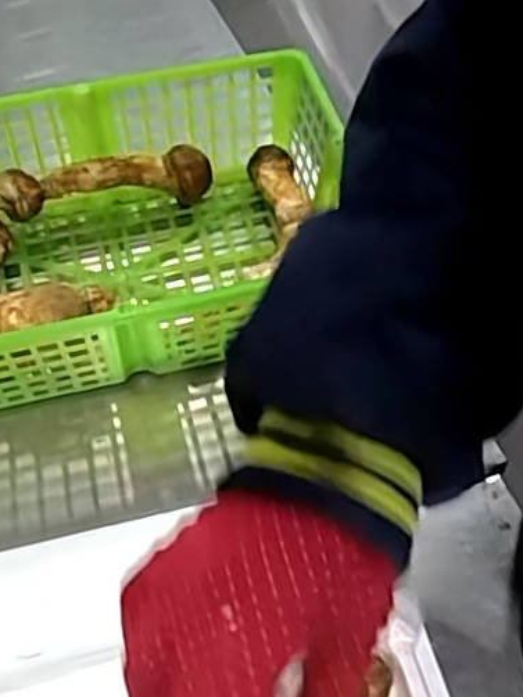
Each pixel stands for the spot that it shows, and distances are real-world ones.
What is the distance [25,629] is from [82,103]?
368 mm

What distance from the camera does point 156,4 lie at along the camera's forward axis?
0.867m

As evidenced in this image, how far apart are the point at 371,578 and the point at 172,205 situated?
0.443 m

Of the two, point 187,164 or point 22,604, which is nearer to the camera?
point 22,604

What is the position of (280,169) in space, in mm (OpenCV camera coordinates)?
(14, -137, 645)

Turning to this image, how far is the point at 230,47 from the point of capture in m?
0.803

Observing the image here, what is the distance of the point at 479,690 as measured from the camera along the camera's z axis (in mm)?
491

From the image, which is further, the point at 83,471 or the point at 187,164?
the point at 187,164

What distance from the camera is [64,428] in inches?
22.55

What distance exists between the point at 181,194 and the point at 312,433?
0.398m

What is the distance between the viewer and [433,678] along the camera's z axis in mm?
376

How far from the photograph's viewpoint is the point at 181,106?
0.640 metres

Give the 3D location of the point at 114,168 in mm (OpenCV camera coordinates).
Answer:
(-112, -137, 632)

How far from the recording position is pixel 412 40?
0.348 meters

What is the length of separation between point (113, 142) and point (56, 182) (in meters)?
0.060

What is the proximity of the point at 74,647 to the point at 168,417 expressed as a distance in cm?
16.2

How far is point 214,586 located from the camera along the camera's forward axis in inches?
11.13

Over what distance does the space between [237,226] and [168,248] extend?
5.9 cm

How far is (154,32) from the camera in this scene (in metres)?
0.847

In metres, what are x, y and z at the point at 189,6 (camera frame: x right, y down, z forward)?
(-0.076, -0.359, 0.876)
